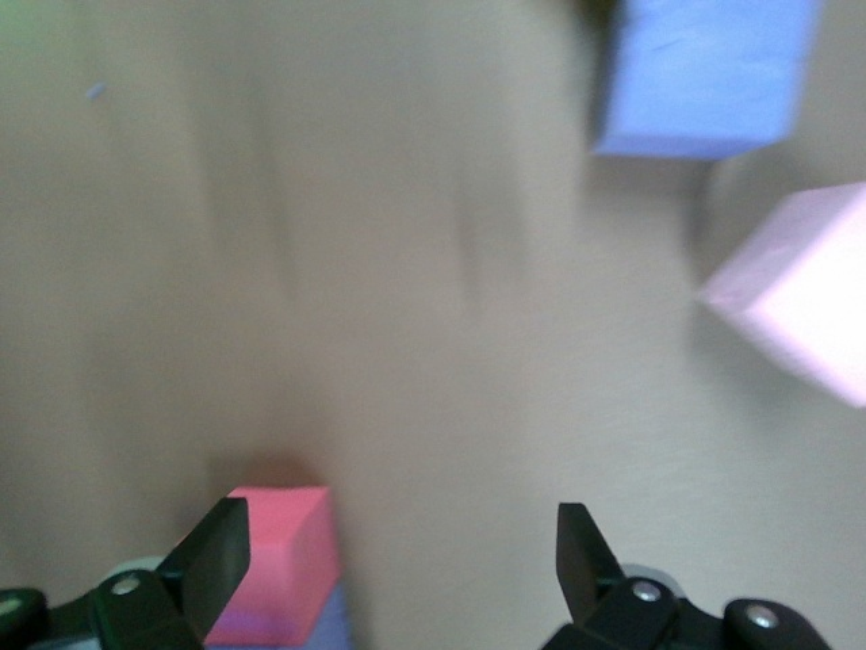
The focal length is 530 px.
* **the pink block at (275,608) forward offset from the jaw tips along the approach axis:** 60 millimeters
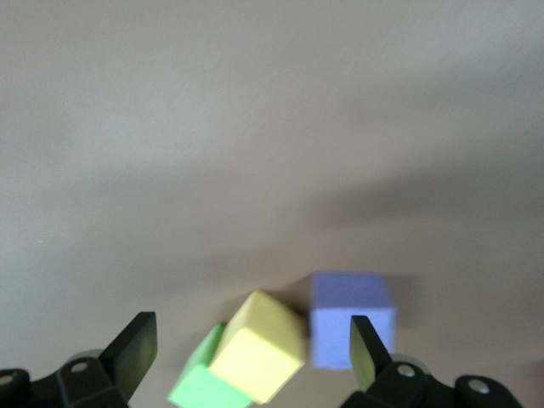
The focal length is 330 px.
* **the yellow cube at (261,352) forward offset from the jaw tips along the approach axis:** 102 millimeters
